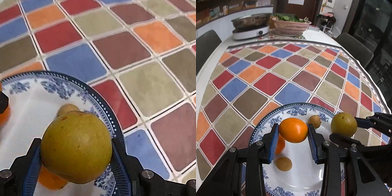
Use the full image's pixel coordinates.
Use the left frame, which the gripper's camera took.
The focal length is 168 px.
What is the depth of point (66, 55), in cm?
24.2
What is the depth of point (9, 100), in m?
0.207
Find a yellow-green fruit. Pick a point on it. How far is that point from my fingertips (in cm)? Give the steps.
Where the fingertips would meet: pixel (77, 143), depth ≈ 12.9 cm
Yellow-green fruit: pixel (77, 147), depth ≈ 9.4 cm
Ahead = object depth - fingertip depth = 9.4 - 12.9 = -3.5 cm
Right of the fingertips ≈ 0.0 cm
Down from the fingertips ≈ -0.8 cm
Straight-line distance = √(ahead² + right² + down²) = √((-3.5)² + 0.0² + (-0.8)²) = 3.6 cm
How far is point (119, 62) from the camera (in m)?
0.223
